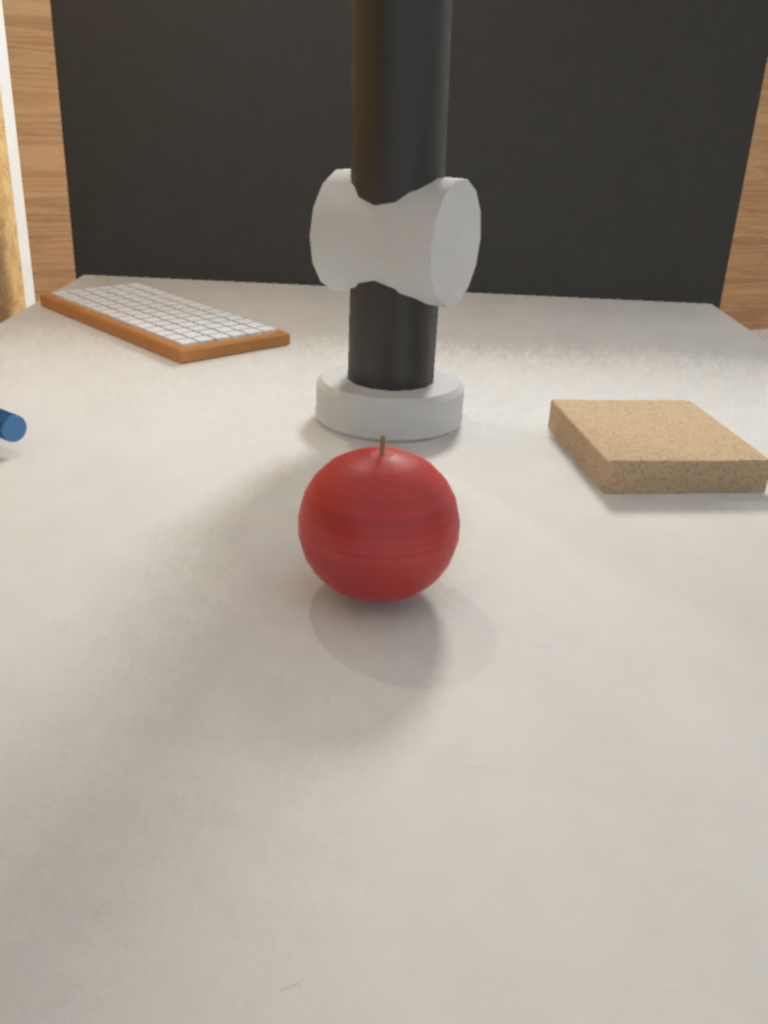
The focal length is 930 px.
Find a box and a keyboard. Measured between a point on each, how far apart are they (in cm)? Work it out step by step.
Box: at (656, 447), depth ≈ 65.3 cm
Keyboard: at (164, 322), depth ≈ 95.9 cm
Offset in the image plane ≈ 44.5 cm
Depth offset = 95.9 - 65.3 = 30.6 cm
Straight-line distance = sqrt(offset in the image plane^2 + depth offset^2) = sqrt(44.5^2 + 30.6^2) = 54.0 cm
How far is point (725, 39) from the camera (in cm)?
112.8
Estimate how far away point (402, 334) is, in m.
0.696
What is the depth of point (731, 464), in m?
0.636
